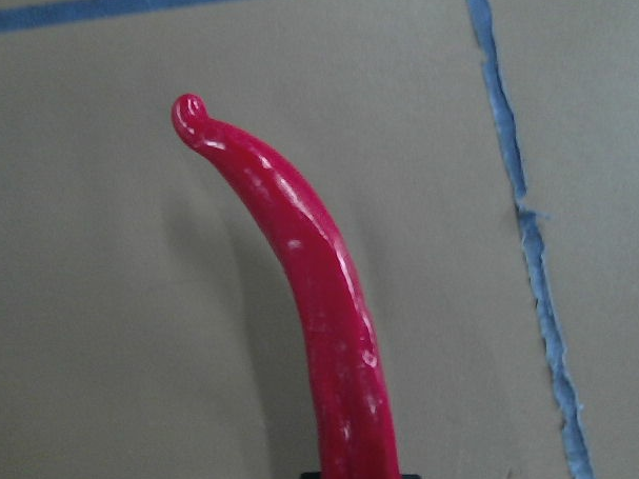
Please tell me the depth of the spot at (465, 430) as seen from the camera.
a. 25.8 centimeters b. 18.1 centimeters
b
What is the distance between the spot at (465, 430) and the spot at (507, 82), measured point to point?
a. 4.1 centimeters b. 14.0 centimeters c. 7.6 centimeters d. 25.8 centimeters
b
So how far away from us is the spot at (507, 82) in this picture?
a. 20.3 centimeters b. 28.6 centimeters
a
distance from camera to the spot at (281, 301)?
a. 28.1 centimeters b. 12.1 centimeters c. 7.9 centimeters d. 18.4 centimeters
d
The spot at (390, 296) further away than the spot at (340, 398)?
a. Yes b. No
a
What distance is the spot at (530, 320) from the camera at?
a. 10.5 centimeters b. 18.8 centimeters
b
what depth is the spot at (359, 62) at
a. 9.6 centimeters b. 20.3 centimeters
b
